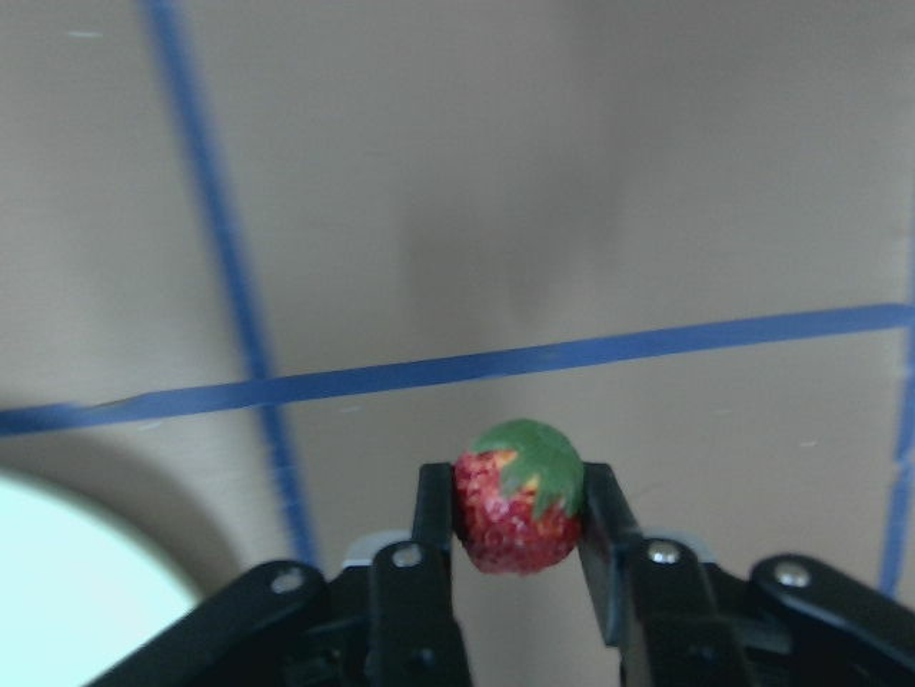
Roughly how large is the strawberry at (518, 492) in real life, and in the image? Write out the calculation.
Actual span ≈ 3.1 cm
Endpoints: (518, 420), (518, 573)
Span in pixels = 573 − 420 = 153 px
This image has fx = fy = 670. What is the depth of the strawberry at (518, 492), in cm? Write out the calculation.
Distance = focal length × actual span / span in pixels = 670 × 3.1 / 153 = 13.6 cm
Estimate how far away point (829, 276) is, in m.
0.23
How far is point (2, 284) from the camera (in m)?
0.19
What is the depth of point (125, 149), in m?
0.18
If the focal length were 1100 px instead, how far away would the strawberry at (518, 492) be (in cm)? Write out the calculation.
Distance = focal length × actual span / span in pixels = 1100 × 3.1 / 153 = 22.3 cm
